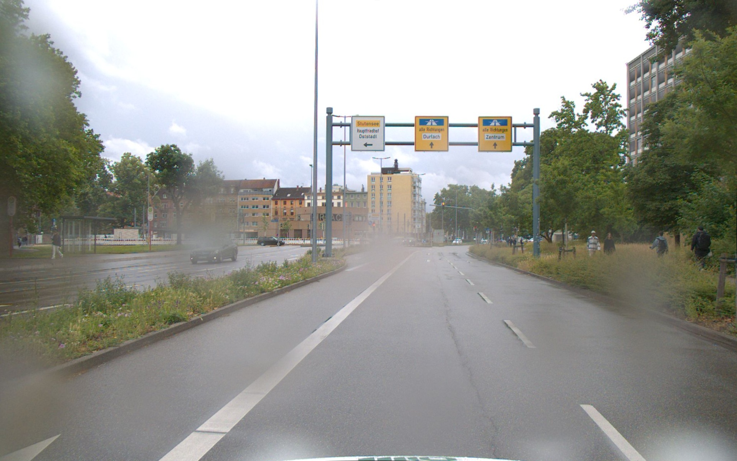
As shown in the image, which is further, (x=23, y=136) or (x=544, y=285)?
(x=23, y=136)

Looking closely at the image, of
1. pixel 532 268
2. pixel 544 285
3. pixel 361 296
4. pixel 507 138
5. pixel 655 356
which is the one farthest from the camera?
pixel 507 138

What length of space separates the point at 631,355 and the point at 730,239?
1882 cm

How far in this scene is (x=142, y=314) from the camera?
366 inches

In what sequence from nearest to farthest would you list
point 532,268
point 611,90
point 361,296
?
point 361,296 → point 532,268 → point 611,90

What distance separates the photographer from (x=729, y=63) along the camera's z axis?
10880 millimetres

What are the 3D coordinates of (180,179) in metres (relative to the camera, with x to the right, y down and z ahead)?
(-21.41, -4.93, 68.55)

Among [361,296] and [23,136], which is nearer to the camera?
[361,296]

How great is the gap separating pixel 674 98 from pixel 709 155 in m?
1.11

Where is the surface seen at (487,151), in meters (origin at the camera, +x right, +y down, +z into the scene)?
(5.80, -3.71, 31.85)

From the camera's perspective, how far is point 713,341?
940cm

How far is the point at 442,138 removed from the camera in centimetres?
3188

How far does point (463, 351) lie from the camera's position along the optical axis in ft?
27.6

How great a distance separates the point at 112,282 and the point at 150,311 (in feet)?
6.24

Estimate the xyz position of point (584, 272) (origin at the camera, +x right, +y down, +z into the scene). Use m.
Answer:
(6.14, 1.26, 18.17)

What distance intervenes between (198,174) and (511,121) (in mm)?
46025

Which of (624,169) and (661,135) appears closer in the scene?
(661,135)

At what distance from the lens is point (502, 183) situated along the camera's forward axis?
3856 cm

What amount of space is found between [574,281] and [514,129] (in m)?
14.3

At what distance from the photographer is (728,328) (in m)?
10.2

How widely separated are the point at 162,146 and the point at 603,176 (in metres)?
46.1

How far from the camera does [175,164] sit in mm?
69576

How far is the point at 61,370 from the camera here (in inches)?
240
